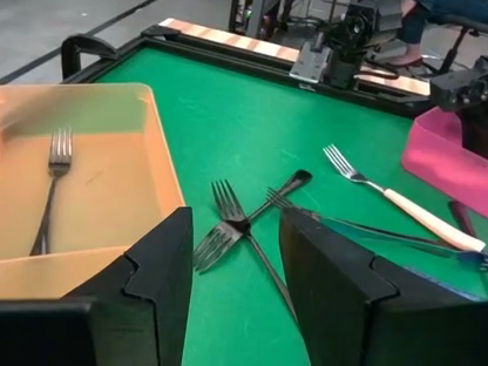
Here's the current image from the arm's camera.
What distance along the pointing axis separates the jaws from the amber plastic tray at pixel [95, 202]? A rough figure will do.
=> 0.26 meters
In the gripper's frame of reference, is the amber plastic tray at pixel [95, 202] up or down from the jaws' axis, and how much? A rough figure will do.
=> down by 0.12 meters
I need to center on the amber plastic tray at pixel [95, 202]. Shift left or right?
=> left
